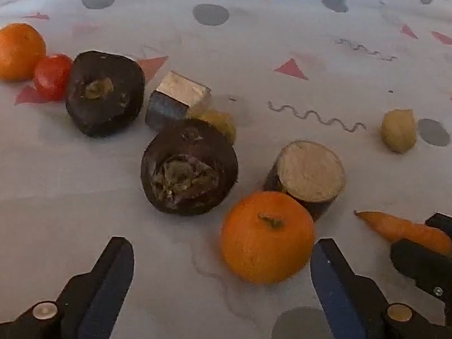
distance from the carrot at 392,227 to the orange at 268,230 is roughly 7.8 centimeters
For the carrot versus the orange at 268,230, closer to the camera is the orange.
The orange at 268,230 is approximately 3.8 centimeters in width.
